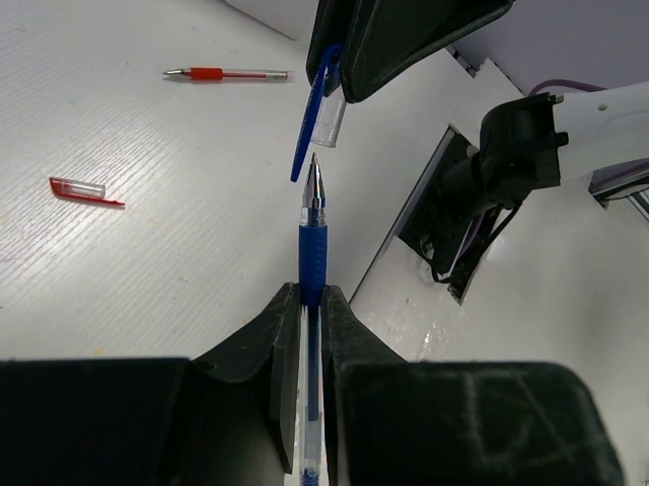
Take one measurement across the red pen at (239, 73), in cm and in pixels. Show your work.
Actual size: about 13.2 cm
Endpoints: (163, 73), (292, 73)
Apparent size = 292 - 163 = 129 px
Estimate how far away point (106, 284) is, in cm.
28.3
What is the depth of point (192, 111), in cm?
35.5
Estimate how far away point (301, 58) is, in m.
0.440
